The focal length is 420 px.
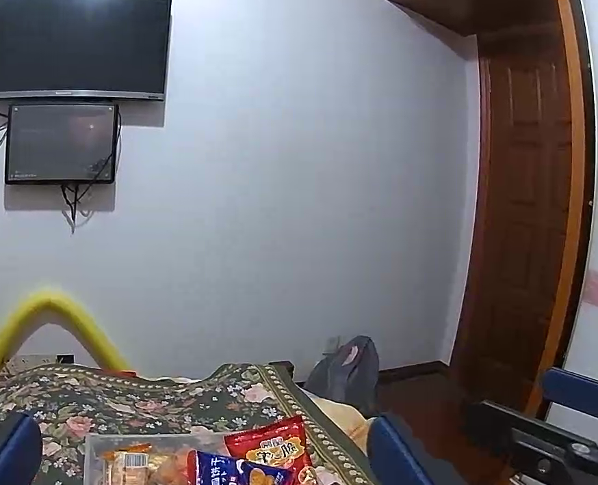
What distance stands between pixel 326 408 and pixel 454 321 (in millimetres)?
1857

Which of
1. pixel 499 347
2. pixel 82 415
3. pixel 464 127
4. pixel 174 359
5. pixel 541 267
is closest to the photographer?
pixel 82 415

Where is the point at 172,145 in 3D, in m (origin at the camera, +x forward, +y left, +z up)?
(1.497, 0.456, 0.374)

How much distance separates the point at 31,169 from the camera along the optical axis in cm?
118.9

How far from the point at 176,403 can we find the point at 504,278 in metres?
1.87

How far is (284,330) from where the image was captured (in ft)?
6.07

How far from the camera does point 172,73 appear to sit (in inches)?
57.34

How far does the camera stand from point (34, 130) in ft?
3.85

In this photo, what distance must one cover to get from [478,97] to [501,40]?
38.8cm

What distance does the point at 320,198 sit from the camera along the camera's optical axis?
183.6 cm

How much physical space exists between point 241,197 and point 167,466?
135.3 centimetres

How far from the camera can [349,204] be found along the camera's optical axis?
1.92 metres

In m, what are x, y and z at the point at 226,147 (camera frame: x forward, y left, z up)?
(1.601, 0.270, 0.373)

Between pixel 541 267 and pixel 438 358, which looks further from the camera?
pixel 438 358

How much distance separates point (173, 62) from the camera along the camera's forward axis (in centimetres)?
145.4

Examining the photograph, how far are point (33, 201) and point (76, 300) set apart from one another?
0.41 meters

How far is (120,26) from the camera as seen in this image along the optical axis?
1275 millimetres

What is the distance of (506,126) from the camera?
6.714 ft

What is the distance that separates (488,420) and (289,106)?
1695 mm

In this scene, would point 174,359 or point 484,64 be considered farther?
point 484,64

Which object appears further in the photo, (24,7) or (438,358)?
(438,358)

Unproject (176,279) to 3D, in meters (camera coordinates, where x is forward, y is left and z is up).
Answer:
(1.571, 0.470, -0.141)

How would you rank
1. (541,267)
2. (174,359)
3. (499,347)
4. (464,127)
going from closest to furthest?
(174,359) → (541,267) → (499,347) → (464,127)
